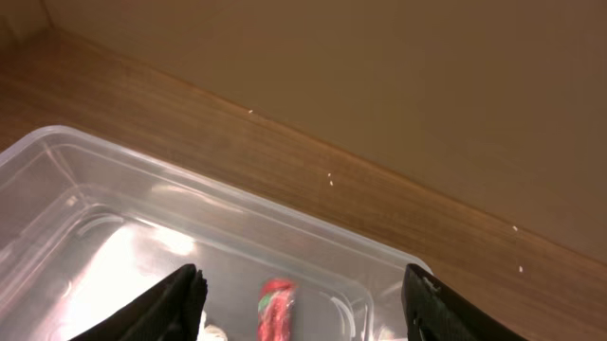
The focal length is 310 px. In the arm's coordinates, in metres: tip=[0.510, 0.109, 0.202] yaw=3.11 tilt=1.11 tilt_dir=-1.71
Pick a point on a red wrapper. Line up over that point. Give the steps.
Red wrapper: at (277, 296)
Where the gripper would land: below the image
Gap right in the image ≈ 0.020 m
Gap up in the image ≈ 0.048 m
Image right, in the arm's axes = (cos(yaw), sin(yaw)) = (cos(3.11), sin(3.11)) = (-1.000, 0.032)
Image up, in the arm's axes = (-sin(yaw), cos(yaw)) = (-0.032, -1.000)
Move = gap right × image right + gap up × image up = 0.020 × (-1.000, 0.032) + 0.048 × (-0.032, -1.000) = (-0.022, -0.047) m
Goal = tip + move = (0.510, 0.109) + (-0.022, -0.047) = (0.488, 0.062) m
Distance to move = √((-0.022)² + (-0.047)²) = 0.052 m
Lined up to begin with (within 0.02 m)? 0.052 ≥ 0.02, so no
